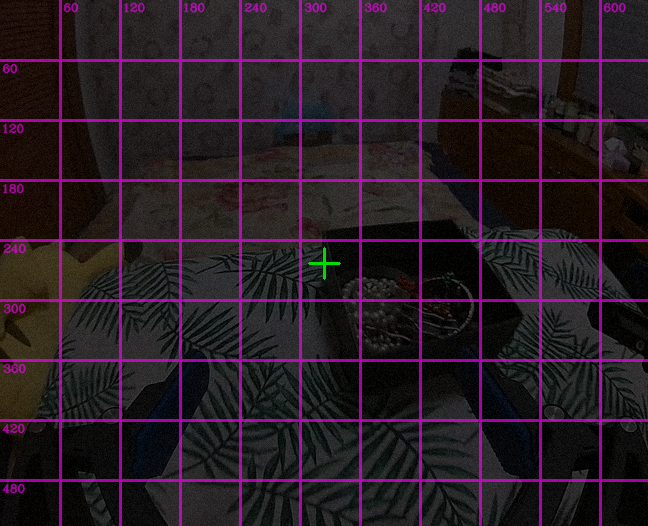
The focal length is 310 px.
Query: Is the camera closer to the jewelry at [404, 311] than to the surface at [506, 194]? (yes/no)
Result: Yes
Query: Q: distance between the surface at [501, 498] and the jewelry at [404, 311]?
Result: About 6.7 inches
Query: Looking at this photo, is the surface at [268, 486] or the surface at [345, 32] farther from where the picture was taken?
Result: The surface at [345, 32]
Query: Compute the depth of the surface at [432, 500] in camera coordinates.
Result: About 5.8 inches
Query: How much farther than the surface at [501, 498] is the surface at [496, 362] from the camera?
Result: About 3.4 inches
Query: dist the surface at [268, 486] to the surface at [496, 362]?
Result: About 8.0 inches
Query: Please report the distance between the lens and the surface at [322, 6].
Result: About 56.2 inches
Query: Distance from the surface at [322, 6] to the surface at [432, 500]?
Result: About 85.1 inches
